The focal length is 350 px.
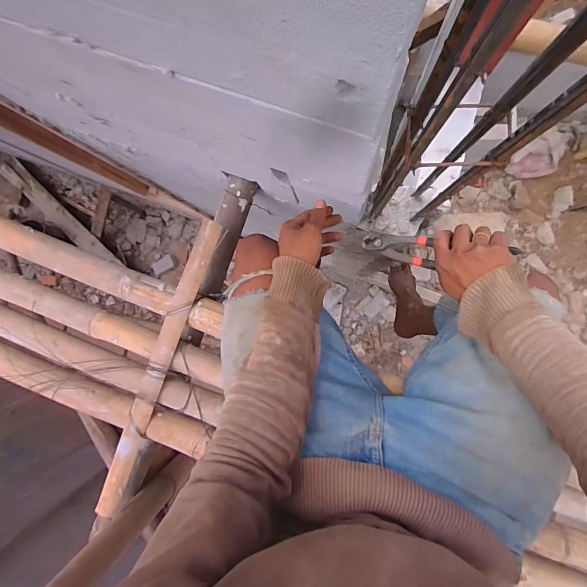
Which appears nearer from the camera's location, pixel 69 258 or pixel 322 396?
pixel 322 396

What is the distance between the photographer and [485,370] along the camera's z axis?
1.530ft

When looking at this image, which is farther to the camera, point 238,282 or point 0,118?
point 0,118

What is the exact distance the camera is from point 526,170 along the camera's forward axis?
2.31m

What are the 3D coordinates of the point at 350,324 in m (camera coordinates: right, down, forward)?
(0.442, 0.241, 2.736)

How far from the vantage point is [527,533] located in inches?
16.80

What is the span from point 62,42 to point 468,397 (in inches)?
23.03

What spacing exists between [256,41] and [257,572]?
1.247 feet

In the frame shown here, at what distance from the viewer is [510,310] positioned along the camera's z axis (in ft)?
1.40

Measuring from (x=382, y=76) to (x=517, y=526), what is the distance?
19.66 inches

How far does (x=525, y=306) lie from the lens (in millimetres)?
426

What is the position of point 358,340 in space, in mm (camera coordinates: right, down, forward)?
(498, 360, 2703)

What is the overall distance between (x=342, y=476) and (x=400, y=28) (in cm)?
43.7

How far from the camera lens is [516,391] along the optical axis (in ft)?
1.41

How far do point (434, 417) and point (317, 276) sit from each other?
0.24 m

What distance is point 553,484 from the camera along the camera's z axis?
0.41m

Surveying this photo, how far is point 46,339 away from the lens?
2.136 ft

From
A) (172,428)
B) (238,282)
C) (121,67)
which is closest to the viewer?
(121,67)

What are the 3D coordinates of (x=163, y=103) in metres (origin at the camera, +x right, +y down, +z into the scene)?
(-0.147, -0.214, 0.397)

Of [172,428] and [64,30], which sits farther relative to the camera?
[172,428]

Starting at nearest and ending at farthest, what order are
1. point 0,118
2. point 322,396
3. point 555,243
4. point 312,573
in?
point 312,573 → point 322,396 → point 0,118 → point 555,243

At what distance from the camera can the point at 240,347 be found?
509mm

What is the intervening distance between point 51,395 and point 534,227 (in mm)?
2741
